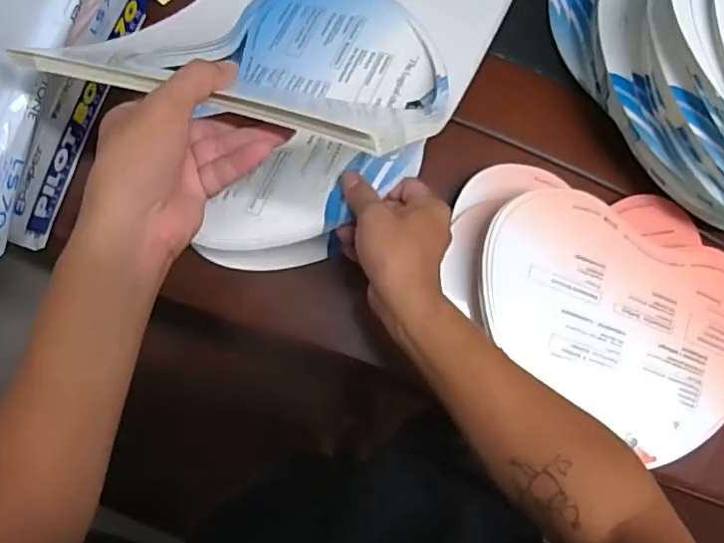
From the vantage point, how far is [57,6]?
423mm

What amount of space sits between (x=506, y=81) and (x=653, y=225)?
0.697 ft

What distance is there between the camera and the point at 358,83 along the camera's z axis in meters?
0.53

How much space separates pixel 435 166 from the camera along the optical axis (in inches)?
22.54

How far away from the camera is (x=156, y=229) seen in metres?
0.30

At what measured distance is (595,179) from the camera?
1.952 ft

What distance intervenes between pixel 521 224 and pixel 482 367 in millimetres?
165

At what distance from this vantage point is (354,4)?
0.56m

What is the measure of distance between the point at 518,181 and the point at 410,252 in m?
0.18

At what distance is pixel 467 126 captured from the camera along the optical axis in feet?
1.94

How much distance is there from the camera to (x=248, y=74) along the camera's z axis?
54.8 centimetres

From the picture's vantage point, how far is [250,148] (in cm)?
33.8

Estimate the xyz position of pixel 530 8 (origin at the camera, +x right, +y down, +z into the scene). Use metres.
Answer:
(0.182, -0.292, 0.608)

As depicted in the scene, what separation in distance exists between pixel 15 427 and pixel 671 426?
51.6 centimetres

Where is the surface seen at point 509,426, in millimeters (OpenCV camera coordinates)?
(92, 95, 364)

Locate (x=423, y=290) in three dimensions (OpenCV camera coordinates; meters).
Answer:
(0.043, 0.013, 0.423)

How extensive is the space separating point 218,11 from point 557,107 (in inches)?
13.98
